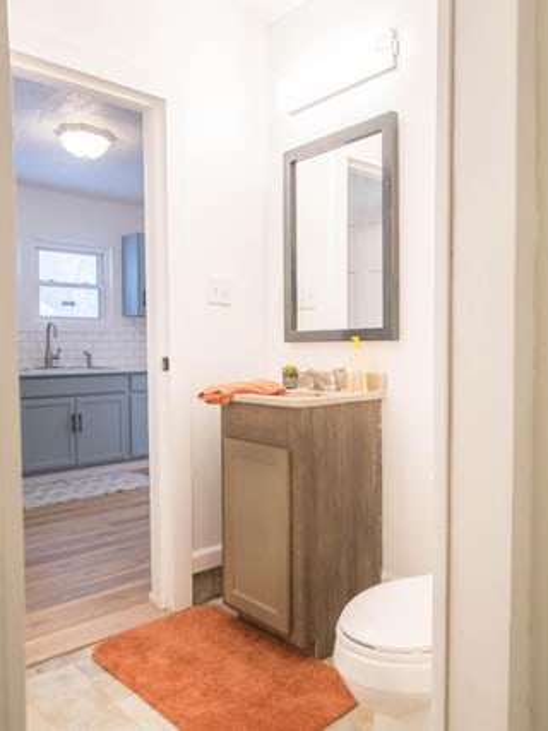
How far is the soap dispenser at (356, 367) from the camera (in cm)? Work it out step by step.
Edges: (356, 335), (357, 393)
True size ≈ 22.6 cm
Size in pixels = √((357 - 356)² + (393 - 335)²) = 58 px
Focal length ≈ 570 px
Depth = focal length · true size / size in pixels = 570 · 22.6 / 58 = 222.1 cm
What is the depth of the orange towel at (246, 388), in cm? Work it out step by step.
Edges: (197, 397), (284, 386)
True size ≈ 32.7 cm
Size in pixels = √((284 - 197)² + (397 - 386)²) = 88 px
Depth = focal length · true size / size in pixels = 570 · 32.7 / 88 = 211.8 cm
